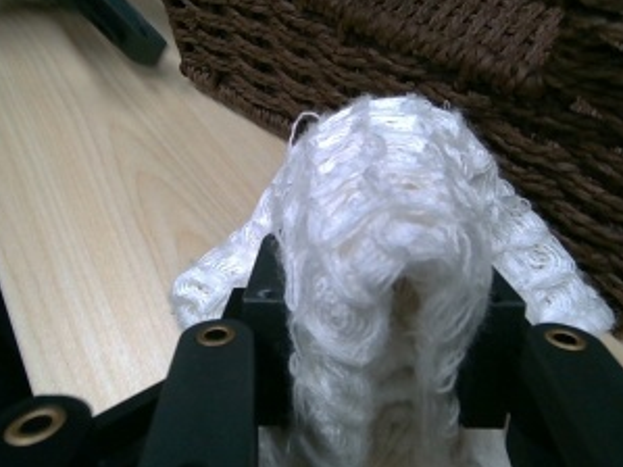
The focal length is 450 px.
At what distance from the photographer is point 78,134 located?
8.85 inches

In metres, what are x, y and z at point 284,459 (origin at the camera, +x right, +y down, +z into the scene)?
(-0.005, 0.041, 0.082)

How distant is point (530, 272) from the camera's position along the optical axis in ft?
0.316

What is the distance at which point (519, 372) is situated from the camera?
0.069 metres

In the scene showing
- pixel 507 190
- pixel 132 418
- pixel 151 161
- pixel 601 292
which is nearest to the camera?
pixel 132 418

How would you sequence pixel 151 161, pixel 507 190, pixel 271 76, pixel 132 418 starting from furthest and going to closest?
pixel 151 161
pixel 271 76
pixel 507 190
pixel 132 418

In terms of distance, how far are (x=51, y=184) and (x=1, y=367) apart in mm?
112

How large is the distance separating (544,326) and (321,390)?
3.7cm

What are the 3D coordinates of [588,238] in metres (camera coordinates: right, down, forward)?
(0.083, 0.002, 0.133)

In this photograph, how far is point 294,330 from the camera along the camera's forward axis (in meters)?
0.075

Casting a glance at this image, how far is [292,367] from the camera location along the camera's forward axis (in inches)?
3.00

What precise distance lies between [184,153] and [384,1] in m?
0.116

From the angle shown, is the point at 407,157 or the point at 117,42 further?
the point at 117,42

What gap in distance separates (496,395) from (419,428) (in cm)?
1.5

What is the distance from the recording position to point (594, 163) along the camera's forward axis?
4.62 inches

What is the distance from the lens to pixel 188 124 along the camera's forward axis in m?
0.225

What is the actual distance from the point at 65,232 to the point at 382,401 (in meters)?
0.164

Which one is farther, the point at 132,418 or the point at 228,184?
the point at 228,184

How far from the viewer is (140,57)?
9.06 inches

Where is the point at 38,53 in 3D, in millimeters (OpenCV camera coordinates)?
(-162, -107, 268)

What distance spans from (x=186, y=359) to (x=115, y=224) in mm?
144

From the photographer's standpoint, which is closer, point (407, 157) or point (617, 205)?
point (407, 157)

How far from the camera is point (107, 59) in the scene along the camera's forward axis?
0.261 m
